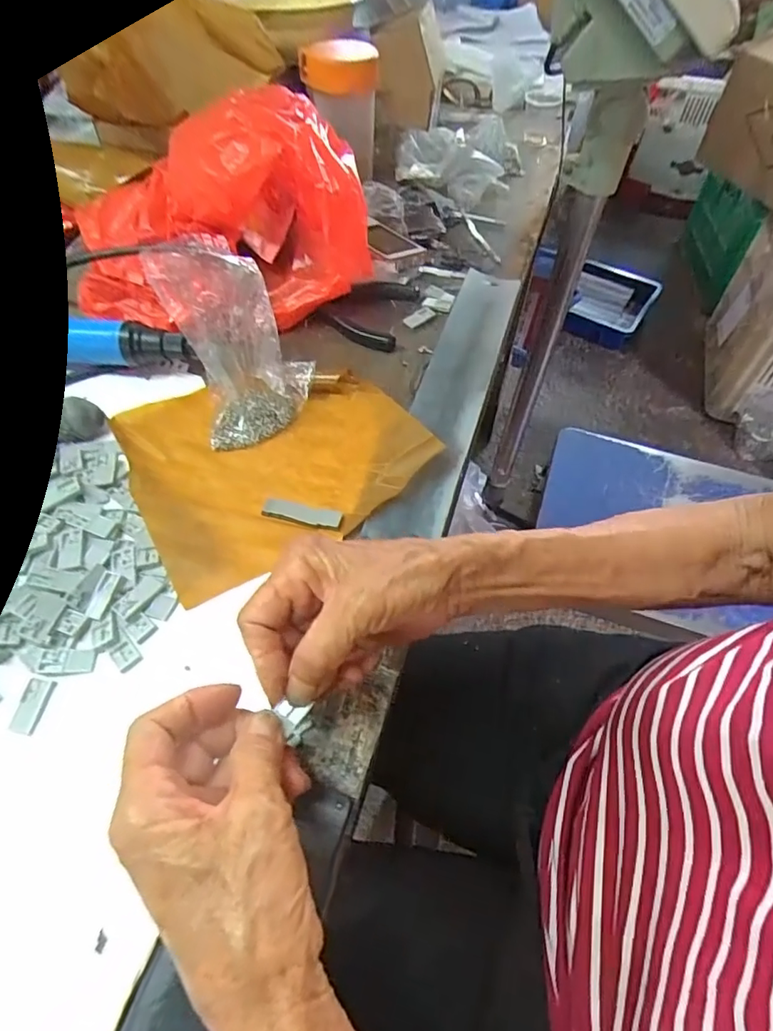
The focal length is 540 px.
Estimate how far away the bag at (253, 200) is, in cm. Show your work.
Edges: (75, 213), (366, 211)
True size ≈ 25.9 cm
Size in pixels = √((366 − 75)² + (213 − 211)²) = 291 px
Depth = focal length × true size ÷ size in pixels = 540 × 25.9 ÷ 291 = 48.1 cm
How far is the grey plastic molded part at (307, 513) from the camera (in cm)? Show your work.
Edges: (262, 506), (341, 522)
True size ≈ 5.3 cm
Size in pixels = √((341 − 262)² + (522 − 506)²) = 81 px
Depth = focal length × true size ÷ size in pixels = 540 × 5.3 ÷ 81 = 35.3 cm
